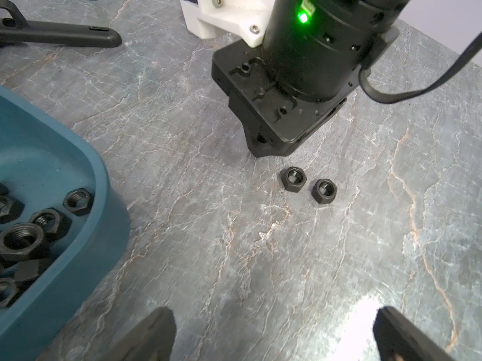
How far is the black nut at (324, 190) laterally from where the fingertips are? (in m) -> 0.054m right
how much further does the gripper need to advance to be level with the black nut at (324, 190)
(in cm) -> 13.7cm
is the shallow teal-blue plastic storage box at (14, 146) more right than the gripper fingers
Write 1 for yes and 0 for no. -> 0
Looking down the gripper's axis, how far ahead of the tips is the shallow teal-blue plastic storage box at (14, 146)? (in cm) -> 11.7cm
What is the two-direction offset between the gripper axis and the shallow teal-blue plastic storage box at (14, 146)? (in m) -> 0.213m left, then 0.038m up
